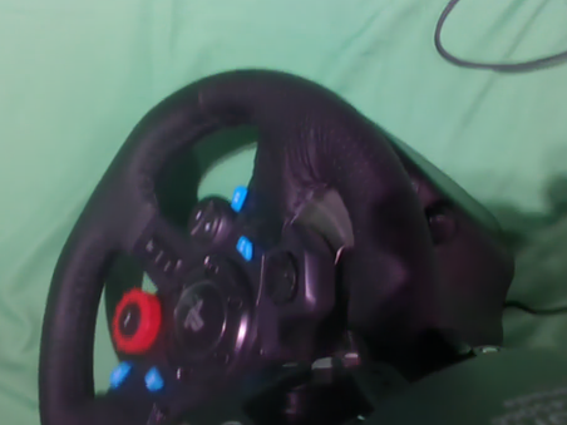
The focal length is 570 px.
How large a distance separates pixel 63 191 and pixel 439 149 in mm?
295

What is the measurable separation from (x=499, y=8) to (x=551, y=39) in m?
0.046

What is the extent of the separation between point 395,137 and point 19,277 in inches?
12.64

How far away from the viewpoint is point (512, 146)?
43.5 centimetres

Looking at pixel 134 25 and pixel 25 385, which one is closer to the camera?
pixel 134 25

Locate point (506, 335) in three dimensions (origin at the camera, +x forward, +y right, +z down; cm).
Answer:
(47.2, 18.7, 10.3)

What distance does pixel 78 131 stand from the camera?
439 millimetres

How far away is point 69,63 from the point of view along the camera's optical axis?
1.404 ft

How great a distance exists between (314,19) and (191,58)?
0.095 m

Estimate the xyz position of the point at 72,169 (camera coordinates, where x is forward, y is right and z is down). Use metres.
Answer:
(0.446, -0.163, -0.033)

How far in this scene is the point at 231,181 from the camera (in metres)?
0.447

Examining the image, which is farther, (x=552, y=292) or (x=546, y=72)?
(x=552, y=292)

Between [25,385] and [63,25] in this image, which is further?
[25,385]

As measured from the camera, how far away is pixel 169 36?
422 mm

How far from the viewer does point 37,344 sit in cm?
48.1

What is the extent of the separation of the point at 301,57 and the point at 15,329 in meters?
0.321

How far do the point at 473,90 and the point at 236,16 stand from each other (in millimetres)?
186

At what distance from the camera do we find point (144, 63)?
0.427 metres

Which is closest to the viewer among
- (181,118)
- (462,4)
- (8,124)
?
(181,118)

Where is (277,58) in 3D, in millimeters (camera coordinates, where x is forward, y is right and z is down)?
(424, -4, -115)

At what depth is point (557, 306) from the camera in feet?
1.524

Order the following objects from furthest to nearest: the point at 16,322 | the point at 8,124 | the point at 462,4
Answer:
the point at 16,322
the point at 8,124
the point at 462,4

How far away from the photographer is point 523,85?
1.391ft
